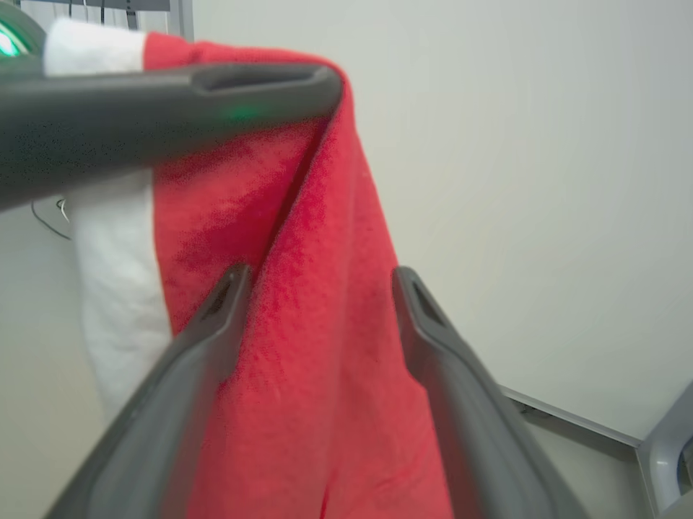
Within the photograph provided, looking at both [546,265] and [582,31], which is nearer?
[582,31]

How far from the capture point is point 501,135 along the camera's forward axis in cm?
49.6

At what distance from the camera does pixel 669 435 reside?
56.1 cm

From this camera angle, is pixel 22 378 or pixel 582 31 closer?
pixel 582 31

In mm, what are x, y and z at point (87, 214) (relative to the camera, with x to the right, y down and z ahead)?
(-54, -9, 69)

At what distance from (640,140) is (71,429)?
3.055ft

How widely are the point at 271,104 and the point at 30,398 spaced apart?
81.1 cm

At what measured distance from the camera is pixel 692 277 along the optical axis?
0.47 metres

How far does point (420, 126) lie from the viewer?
21.11 inches

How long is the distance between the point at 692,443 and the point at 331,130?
79.7cm

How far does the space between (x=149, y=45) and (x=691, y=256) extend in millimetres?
625

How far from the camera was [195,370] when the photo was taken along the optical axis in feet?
0.23

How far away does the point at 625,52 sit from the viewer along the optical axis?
1.333 feet

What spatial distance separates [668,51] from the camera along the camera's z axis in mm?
390

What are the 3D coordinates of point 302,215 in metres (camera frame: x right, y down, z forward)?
(-0.011, -0.011, 0.083)

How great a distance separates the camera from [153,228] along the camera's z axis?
7.5 cm

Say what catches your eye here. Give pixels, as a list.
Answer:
- red fabric [312,375]

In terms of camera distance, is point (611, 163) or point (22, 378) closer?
point (611, 163)
